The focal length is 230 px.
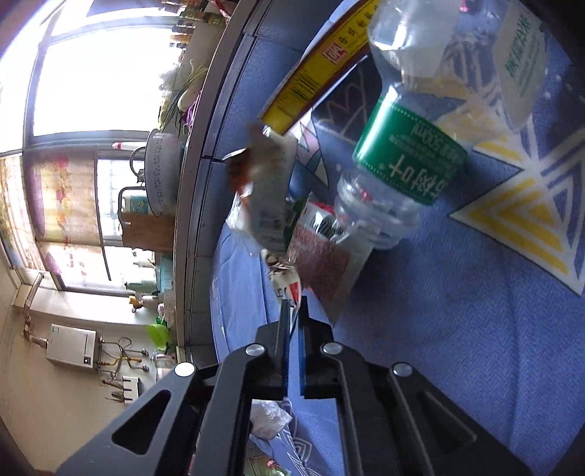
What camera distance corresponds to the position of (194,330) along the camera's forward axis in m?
1.097

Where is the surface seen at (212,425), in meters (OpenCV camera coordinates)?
(-0.021, 0.045, 0.043)

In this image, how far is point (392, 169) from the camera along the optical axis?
62mm

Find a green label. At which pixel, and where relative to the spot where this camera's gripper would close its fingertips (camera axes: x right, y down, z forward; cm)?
[406,165], offset (3.2, -6.2, -7.0)

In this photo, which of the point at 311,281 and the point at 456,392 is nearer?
the point at 456,392

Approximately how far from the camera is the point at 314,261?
5.36 inches

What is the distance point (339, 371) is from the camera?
0.068m

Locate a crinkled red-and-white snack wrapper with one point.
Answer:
(271, 205)

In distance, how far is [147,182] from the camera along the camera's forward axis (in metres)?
0.596

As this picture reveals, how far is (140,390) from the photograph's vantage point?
111.9cm

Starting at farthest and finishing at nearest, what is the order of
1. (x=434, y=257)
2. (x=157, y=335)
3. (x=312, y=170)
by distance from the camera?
1. (x=157, y=335)
2. (x=312, y=170)
3. (x=434, y=257)

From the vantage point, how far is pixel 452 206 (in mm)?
83

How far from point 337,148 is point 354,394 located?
0.489 ft

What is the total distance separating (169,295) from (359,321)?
51.11 inches

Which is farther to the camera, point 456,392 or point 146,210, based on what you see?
point 146,210

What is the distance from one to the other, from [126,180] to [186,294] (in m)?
0.885

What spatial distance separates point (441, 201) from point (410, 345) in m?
0.075

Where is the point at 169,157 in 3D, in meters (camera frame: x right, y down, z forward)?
(-0.429, -0.313, 0.631)

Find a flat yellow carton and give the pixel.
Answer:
(318,70)

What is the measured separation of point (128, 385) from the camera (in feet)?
3.511
